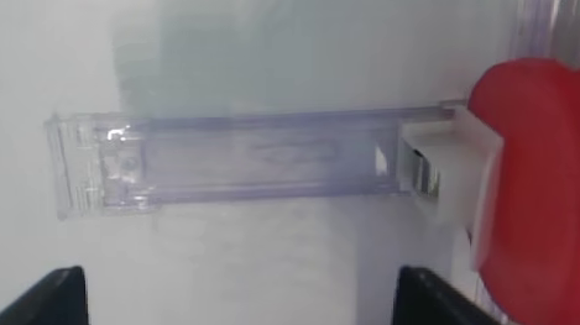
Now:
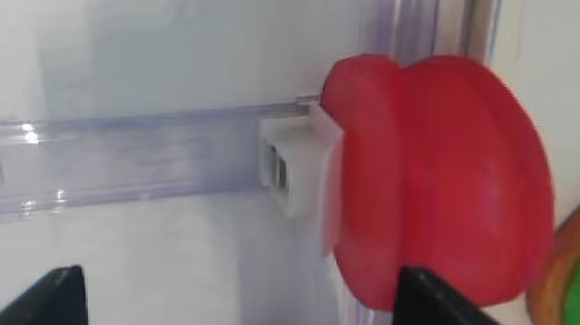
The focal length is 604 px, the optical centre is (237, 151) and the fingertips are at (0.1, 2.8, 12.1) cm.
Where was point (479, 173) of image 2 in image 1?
out of view
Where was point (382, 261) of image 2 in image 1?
[549, 280]
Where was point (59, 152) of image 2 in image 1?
[195, 148]
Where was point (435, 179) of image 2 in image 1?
out of view
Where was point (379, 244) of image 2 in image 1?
[546, 262]
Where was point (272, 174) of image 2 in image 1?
[413, 179]
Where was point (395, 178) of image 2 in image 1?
[571, 191]
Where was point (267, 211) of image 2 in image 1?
[397, 216]
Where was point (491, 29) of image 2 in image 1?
out of view
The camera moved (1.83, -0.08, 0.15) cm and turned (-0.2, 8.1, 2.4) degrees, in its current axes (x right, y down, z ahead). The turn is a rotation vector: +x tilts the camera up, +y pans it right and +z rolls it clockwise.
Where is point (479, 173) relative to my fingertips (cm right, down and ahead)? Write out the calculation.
Match in image 1: out of view, so can't triangulate
Depth by eye ≈ 16.2 cm
Right of the camera = (x − centre x) × depth / focal length = (479 − 237) × 16.2 / 604 = 6.5 cm
Down from the camera = (y − centre y) × depth / focal length = (173 − 151) × 16.2 / 604 = 0.6 cm
Offset = (right, down, depth) − fingertips = (6.5, 0.6, 16.2) − (0.1, 2.8, 12.1) = (6.4, -2.2, 4.1) cm
Is that point where the fingertips would close? no
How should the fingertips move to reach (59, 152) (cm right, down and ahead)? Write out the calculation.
Match in image 1: (195, 148)
Lens distortion: small
Corrected for the turn = (195, 148) rotated by (0.2, -8.1, -2.4) degrees = (108, 149)
Disparity in x = 108 − 59 = 49 px
Pixels from centre = 108 − 237 = -129 px
Depth = (focal length × move right − pixels from centre × move ahead) / disparity = (604 × 1.83 − (-129) × 0.15) / 49 = (1105.32 − (-19.35)) / 49 = 1124.67 / 49 = 23.0 cm
Right of the camera = (x − centre x) × depth / focal length = (59 − 237) × 23.0 / 604 = -6.8 cm
Down from the camera = (y − centre y) × depth / focal length = (152 − 151) × 23.0 / 604 = 0.0 cm
Offset = (right, down, depth) − fingertips = (-6.8, 0.0, 23.0) − (0.1, 2.8, 12.1) = (-6.9, -2.8, 10.9) cm
Is that point where the fingertips would close? no
